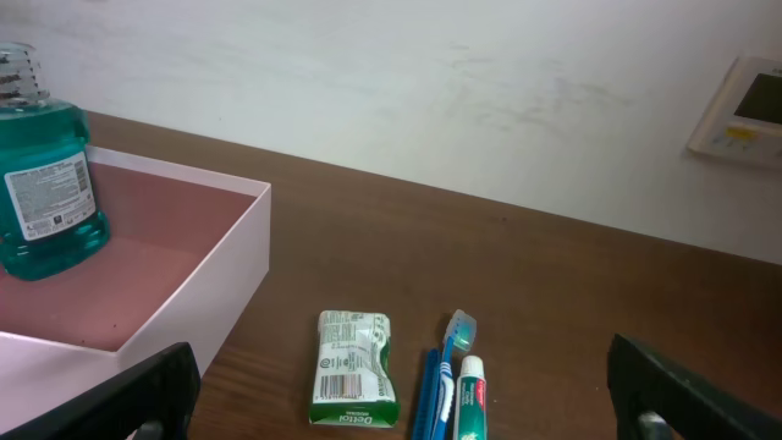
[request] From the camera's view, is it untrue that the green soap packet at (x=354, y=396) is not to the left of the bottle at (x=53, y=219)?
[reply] no
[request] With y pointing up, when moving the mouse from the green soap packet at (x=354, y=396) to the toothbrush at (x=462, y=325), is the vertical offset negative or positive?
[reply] positive
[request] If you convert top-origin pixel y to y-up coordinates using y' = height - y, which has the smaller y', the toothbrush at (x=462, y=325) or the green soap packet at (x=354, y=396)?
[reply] the green soap packet
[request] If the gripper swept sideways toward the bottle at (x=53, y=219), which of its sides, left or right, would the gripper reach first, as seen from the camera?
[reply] right
